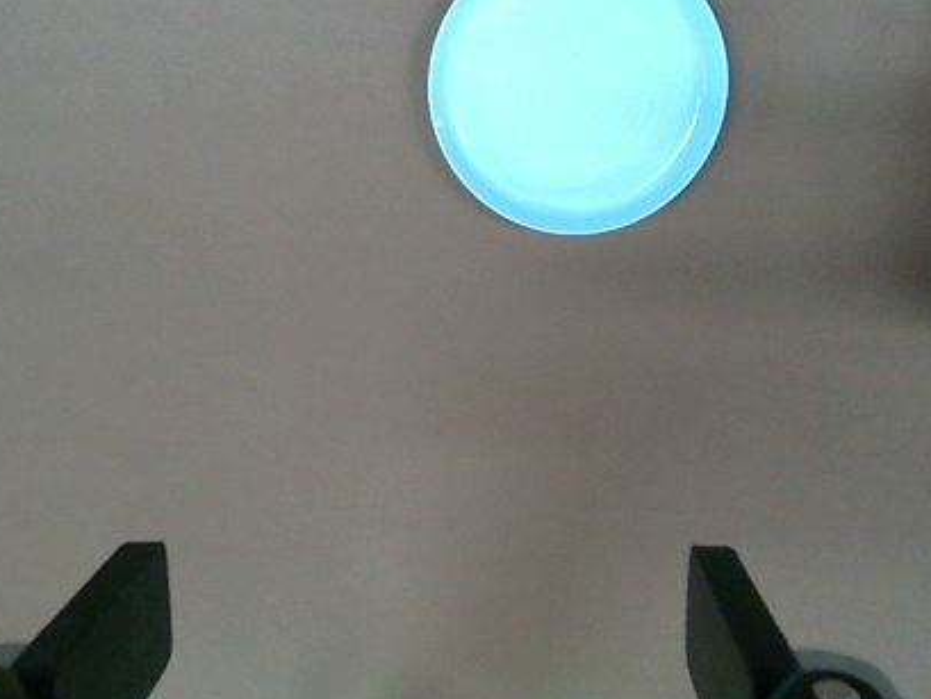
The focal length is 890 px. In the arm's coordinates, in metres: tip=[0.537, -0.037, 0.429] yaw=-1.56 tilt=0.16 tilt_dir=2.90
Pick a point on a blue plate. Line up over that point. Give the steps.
Blue plate: pixel (579, 60)
Where the gripper would land: (491, 202)
Gap right in the image ~ 0.056 m
Gap up in the image ~ 0.088 m
Image right, in the arm's axes = (cos(yaw), sin(yaw)) = (cos(-1.56), sin(-1.56)) = (0.011, -1.000)
Image up, in the arm's axes = (-sin(yaw), cos(yaw)) = (1.000, 0.011)
Move = gap right * image right + gap up * image up = 0.056 * (0.011, -1.000) + 0.088 * (1.000, 0.011) = (0.089, -0.055) m
Target = tip + move = (0.537, -0.037) + (0.089, -0.055) = (0.626, -0.092) m
Length of the move = sqrt(0.089**2 + (-0.055)**2) = 0.105 m
Already lined up (within 0.02 m)? 0.105 >= 0.02, so no
